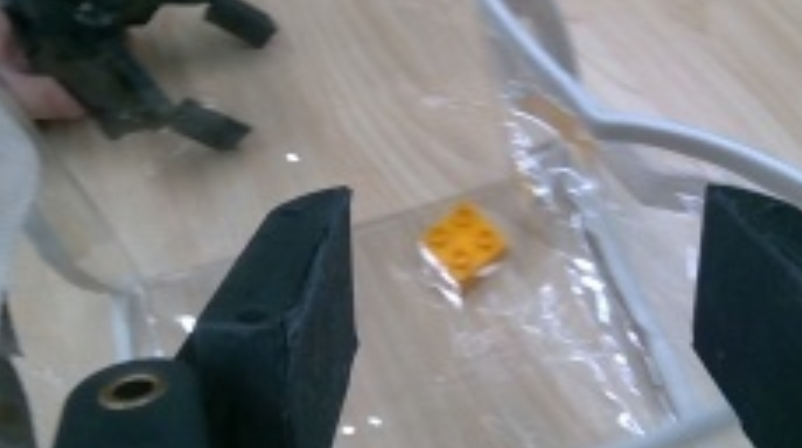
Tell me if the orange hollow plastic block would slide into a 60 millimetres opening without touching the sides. yes
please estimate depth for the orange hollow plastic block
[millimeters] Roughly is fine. approximately 368 millimetres
